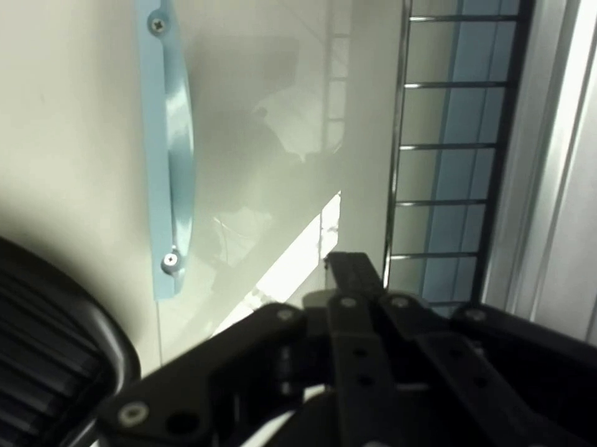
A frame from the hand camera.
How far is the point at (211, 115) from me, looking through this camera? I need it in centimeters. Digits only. 23.0
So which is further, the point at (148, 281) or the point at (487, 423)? point at (148, 281)
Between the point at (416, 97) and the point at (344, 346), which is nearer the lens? point at (344, 346)
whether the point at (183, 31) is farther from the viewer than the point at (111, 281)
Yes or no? no
